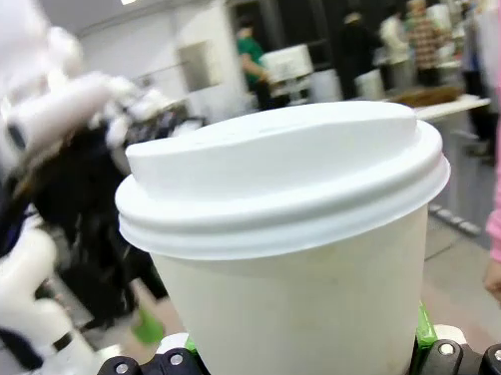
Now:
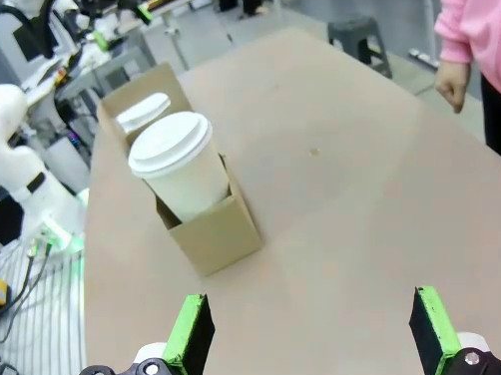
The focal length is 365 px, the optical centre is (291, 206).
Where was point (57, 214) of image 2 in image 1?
[81, 374]
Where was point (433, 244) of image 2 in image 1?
out of view
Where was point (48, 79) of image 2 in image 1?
hidden
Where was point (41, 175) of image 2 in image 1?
[68, 335]
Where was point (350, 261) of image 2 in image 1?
out of view
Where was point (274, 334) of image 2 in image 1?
out of view
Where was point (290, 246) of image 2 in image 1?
out of view
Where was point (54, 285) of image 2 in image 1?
out of view
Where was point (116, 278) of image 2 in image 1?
out of view
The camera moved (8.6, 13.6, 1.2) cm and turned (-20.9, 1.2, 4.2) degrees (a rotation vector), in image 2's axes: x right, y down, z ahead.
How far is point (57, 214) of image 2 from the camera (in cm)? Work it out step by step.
In image 1: (81, 374)
Lens distortion: too large to triangulate
Depth by eye ≈ 73.9 cm
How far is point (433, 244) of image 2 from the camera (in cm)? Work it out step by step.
In image 1: out of view, so can't triangulate
Depth by eye ≈ 37.5 cm
